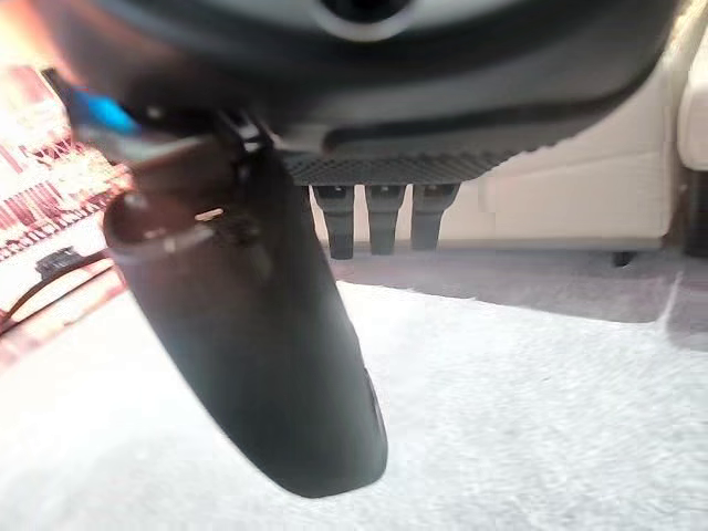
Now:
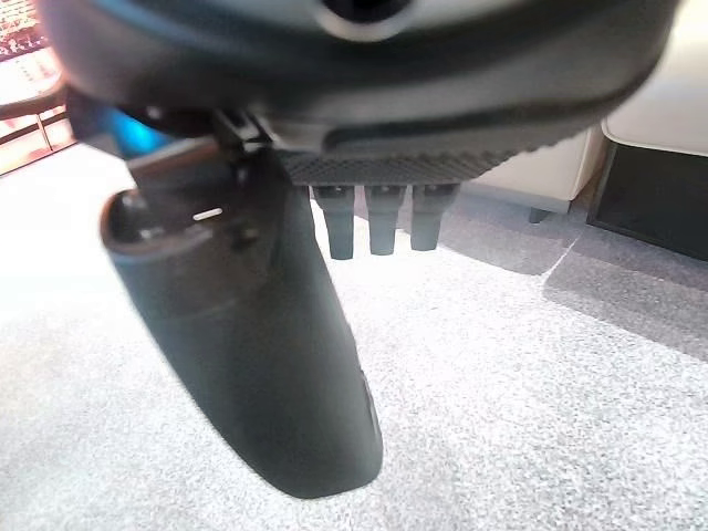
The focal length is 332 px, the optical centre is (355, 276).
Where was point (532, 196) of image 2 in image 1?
[614, 239]
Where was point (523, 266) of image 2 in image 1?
[631, 313]
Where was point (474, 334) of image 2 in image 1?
[606, 403]
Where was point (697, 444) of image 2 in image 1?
out of view
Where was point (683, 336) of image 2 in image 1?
out of view
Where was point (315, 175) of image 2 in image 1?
on the gripper
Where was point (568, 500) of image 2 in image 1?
out of view
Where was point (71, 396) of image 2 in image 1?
out of view
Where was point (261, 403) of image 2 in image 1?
on the gripper
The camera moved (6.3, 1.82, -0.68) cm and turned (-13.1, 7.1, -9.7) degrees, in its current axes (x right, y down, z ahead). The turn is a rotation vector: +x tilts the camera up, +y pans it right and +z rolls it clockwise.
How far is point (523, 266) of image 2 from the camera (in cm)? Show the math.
Same point in image 1: (631, 313)
Lens distortion: small
Corrected for the turn = (631, 313) rotated by (13.1, -7.1, 9.7) degrees = (562, 276)
Disparity in x = 562 - 523 = 39 px
Pixels from centre = 562 - 355 = 207 px
Depth = (focal length × move right - pixels from centre × move ahead) / disparity = (332 × 6.3 - 207 × (-0.68)) / 39 = (2091.6 - (-140.76)) / 39 = 2232.36 / 39 = 57.2 cm
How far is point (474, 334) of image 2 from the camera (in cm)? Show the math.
Same point in image 1: (606, 403)
Lens distortion: small
Corrected for the turn = (606, 403) rotated by (13.1, -7.1, 9.7) degrees = (518, 347)
Disparity in x = 518 - 474 = 44 px
Pixels from centre = 518 - 355 = 163 px
Depth = (focal length × move right - pixels from centre × move ahead) / disparity = (332 × 6.3 - 163 × (-0.68)) / 44 = (2091.6 - (-110.84)) / 44 = 2202.44 / 44 = 50.1 cm
